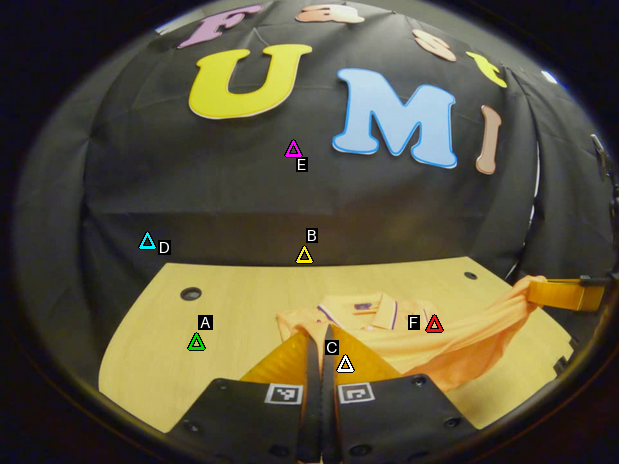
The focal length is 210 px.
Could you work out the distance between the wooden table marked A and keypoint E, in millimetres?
542 mm or so.

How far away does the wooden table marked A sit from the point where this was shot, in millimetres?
300 mm or so.

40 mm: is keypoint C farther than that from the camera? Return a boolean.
True

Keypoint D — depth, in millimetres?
That's 523 mm.

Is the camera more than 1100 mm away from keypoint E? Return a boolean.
False

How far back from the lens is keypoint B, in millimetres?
Close to 593 mm.

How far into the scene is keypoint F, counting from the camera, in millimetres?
Roughly 345 mm from the viewpoint.

